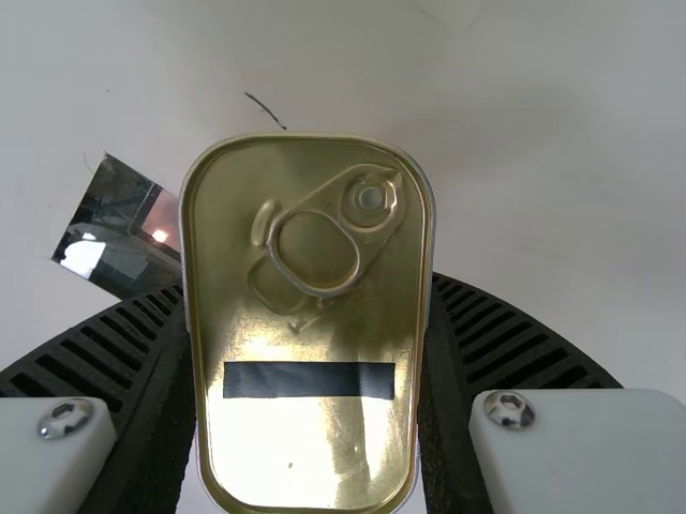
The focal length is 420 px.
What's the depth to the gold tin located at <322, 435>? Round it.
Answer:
9 cm.
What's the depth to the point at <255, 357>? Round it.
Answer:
9 cm.
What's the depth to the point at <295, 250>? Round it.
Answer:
9 cm.
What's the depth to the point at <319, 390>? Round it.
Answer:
9 cm.
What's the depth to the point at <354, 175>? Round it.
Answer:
9 cm.
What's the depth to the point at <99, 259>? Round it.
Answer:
20 cm.
